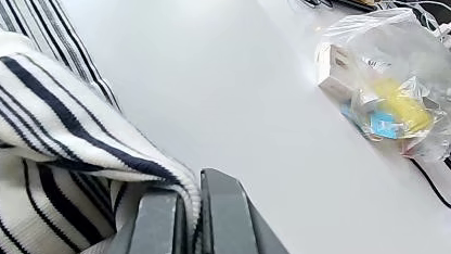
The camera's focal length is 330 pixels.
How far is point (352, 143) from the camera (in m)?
0.461
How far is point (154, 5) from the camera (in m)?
0.391
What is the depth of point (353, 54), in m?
0.476
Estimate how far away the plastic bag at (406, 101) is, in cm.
49.6
